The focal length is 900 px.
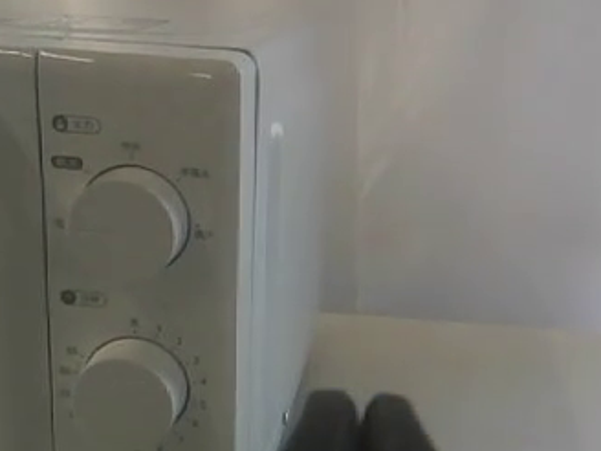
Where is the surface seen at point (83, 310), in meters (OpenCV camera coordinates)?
(-0.089, 0.035, 0.380)

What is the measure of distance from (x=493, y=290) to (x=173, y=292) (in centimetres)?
47.0

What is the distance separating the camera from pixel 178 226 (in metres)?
0.360

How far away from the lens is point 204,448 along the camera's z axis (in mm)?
393

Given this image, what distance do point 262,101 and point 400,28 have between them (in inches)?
14.43

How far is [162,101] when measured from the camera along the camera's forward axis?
35.5cm

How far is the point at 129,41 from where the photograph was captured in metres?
0.385

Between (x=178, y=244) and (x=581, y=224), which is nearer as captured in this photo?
(x=178, y=244)

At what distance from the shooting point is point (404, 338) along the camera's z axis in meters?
0.745

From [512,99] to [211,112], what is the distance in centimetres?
43.8

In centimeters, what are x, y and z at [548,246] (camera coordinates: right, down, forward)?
(21.5, 1.8, 76.9)

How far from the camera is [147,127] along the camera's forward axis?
0.358 metres

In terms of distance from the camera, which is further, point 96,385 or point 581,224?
point 581,224

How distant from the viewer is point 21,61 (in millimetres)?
356

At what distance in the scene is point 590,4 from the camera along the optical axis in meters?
0.707

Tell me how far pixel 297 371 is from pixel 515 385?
0.556 feet

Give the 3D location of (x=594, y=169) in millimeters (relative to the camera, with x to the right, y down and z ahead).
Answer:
(246, -47, 744)

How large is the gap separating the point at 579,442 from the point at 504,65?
1.023 feet

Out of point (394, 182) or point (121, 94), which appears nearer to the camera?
point (121, 94)

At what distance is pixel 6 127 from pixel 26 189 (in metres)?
0.026

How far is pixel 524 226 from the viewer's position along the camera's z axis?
2.516 ft
